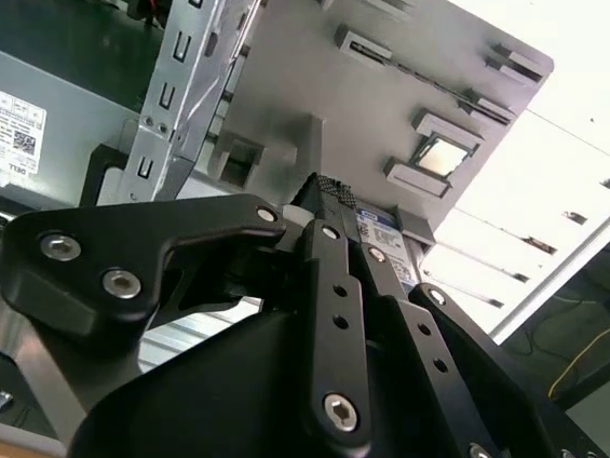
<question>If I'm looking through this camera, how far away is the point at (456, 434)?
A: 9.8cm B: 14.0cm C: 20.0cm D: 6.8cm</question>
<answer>D</answer>
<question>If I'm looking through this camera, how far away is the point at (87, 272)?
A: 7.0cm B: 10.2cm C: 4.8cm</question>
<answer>A</answer>
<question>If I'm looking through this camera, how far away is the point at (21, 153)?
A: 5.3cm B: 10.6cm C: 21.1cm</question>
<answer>C</answer>
